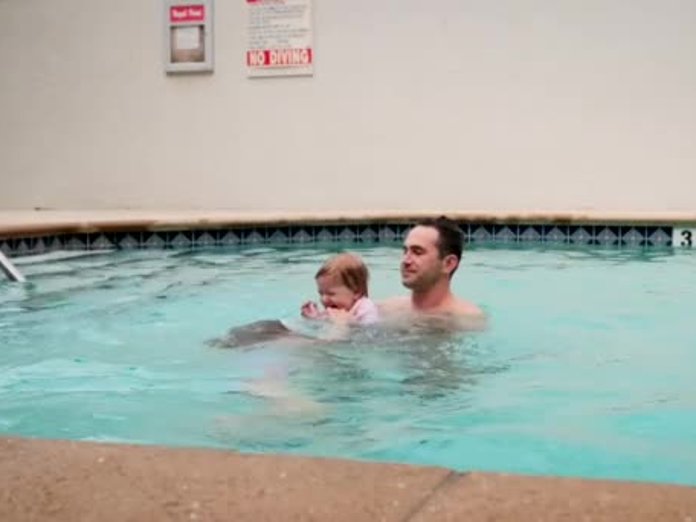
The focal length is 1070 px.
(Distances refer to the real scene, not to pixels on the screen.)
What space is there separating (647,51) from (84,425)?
22.6 ft

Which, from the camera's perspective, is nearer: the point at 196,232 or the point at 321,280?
the point at 321,280

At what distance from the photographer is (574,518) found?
50.0 inches

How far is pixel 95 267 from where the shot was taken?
6.50 meters

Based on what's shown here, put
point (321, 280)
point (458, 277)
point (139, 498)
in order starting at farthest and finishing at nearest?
point (458, 277)
point (321, 280)
point (139, 498)

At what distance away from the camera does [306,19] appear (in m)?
9.40

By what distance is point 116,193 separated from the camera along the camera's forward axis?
9.99 meters

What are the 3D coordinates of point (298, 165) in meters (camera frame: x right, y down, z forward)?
(-0.44, -0.85, 9.55)

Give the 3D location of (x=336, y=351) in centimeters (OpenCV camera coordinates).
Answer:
(-4, 30, 355)

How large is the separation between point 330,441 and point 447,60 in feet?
22.9

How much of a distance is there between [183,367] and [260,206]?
242 inches

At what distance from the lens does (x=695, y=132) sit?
852 cm

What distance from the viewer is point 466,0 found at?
904 centimetres

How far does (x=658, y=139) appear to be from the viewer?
862cm

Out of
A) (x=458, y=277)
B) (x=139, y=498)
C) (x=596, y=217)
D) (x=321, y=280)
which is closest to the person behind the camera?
(x=139, y=498)

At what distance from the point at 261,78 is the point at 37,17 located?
230 centimetres

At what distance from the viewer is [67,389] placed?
3.25 meters

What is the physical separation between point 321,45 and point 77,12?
7.87 ft

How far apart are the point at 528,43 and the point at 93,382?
639 cm

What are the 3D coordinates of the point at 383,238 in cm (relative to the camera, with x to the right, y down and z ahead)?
(27, -17, 818)

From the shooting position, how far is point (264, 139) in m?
9.61

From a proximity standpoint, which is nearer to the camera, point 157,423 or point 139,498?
point 139,498

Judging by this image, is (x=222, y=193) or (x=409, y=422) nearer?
(x=409, y=422)
